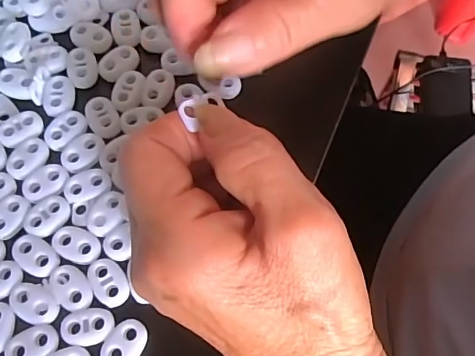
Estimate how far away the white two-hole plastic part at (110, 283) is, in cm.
21.2
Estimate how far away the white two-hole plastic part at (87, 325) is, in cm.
20.6
